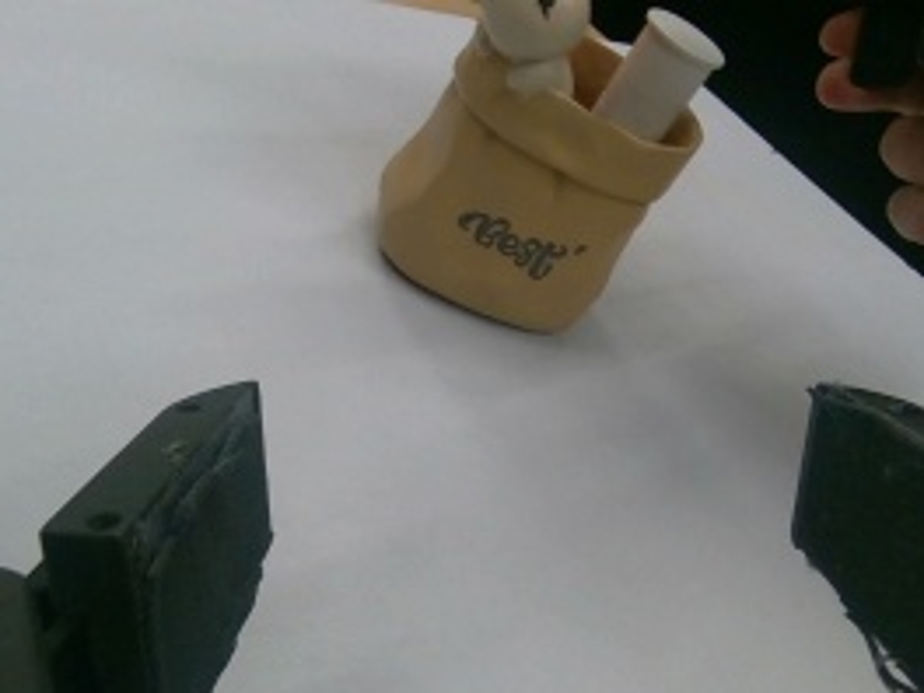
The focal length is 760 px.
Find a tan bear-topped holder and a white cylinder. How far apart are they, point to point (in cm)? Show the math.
Tan bear-topped holder: at (519, 190), depth ~ 22.2 cm
White cylinder: at (673, 61), depth ~ 21.9 cm
Offset across the image ~ 5.8 cm
Depth offset = 22.2 - 21.9 = 0.3 cm
Distance = sqrt(offset across the image**2 + depth offset**2) = sqrt(5.8**2 + 0.3**2) = 5.8 cm
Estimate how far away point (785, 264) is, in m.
0.40
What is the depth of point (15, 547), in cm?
14.7
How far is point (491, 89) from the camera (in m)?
0.21
